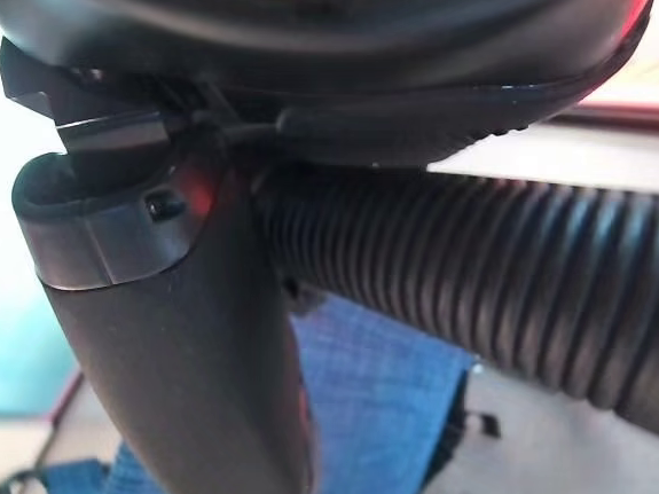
How far away from the viewer does the surface at [213, 321] sit, in cm?
=> 6
Give an estimate of the distance between the surface at [259, 281] and the surface at [232, 414]. Report lengths in cm.
=> 3
which one closer to camera, the surface at [259, 281] or the surface at [456, 28]?
=> surface at [456, 28]
distance from the surface at [213, 321] to the surface at [456, 28], in cm?
=> 6
